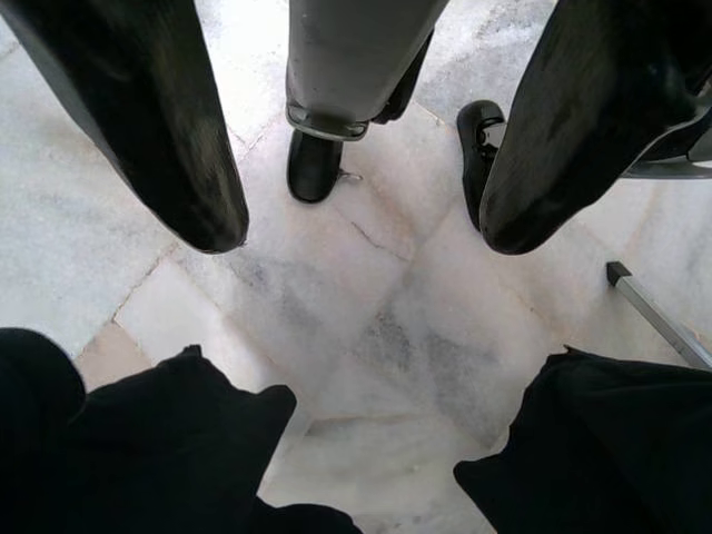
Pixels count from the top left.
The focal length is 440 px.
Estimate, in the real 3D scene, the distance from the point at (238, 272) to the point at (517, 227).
About 56.6 cm
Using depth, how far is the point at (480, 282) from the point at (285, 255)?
About 28.6 cm
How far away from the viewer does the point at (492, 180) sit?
About 9.8 cm
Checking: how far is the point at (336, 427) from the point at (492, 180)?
About 59.7 cm
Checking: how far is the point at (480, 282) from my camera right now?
About 65.1 cm
